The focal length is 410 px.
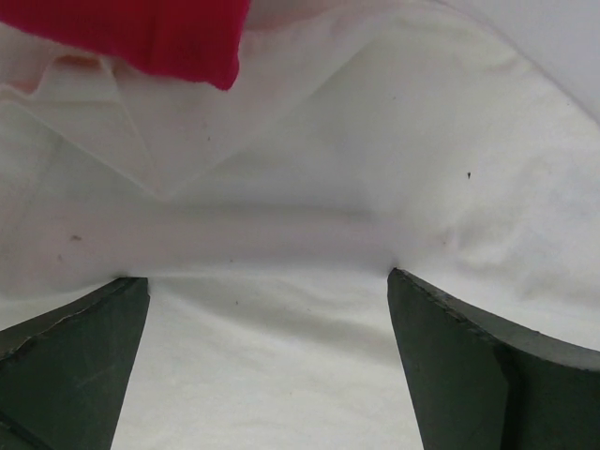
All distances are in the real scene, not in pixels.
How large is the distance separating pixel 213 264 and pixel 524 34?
12.8 cm

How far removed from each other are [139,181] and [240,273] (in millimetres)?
46

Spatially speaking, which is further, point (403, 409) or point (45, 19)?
point (403, 409)

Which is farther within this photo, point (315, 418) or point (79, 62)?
point (315, 418)

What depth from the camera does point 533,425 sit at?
0.226ft

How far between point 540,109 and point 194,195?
12.4 centimetres

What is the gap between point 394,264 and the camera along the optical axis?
156 mm

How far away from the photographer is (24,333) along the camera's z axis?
82 millimetres

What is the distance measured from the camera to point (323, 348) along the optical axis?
168 mm

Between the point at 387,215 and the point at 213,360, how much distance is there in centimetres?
8.9

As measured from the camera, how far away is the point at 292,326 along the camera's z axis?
160 millimetres

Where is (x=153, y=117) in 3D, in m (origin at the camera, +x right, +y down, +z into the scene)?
(-0.044, -0.032, 0.118)

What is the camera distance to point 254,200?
0.449 feet

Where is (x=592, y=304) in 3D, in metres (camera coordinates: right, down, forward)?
(0.132, 0.036, 0.190)

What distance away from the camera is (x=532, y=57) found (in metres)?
0.140

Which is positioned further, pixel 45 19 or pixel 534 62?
pixel 534 62

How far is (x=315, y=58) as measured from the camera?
4.72 inches

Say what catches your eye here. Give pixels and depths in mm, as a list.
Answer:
- folded crimson red cloth t-shirt (142, 28): 78 mm
- large cream-white cloth t-shirt (433, 187): 150 mm
